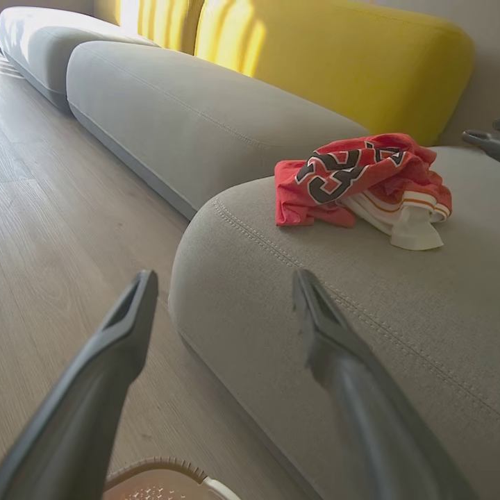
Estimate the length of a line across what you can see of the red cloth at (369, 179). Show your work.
Actual size: about 17.6 cm
Edges: (276, 194), (429, 170)
Size in the image = sqrt((429 - 276)^2 + (194 - 170)^2) = 155 px
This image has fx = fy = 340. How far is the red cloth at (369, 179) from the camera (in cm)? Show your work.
Distance from the camera = focal length * actual size / size in the image = 340 * 17.6 / 155 = 38.6 cm
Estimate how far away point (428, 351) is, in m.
0.310
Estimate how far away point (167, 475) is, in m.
0.365
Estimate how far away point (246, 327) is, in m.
0.427
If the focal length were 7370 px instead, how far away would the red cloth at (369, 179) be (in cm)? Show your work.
Distance from the camera = focal length * actual size / size in the image = 7370 * 17.6 / 155 = 836.9 cm
